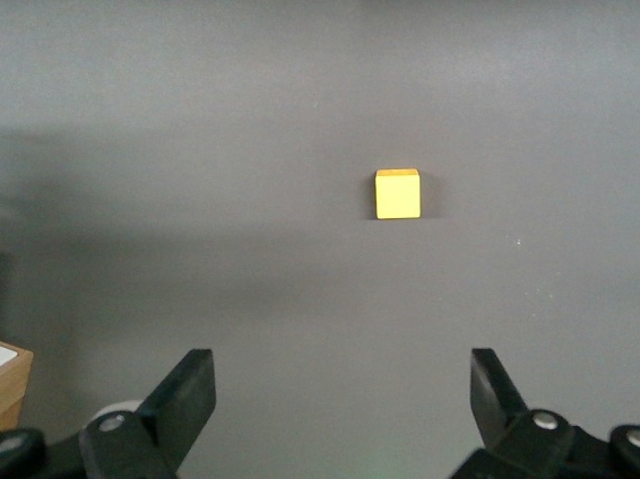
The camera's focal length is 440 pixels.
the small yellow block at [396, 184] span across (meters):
0.05
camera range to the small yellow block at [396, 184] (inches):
20
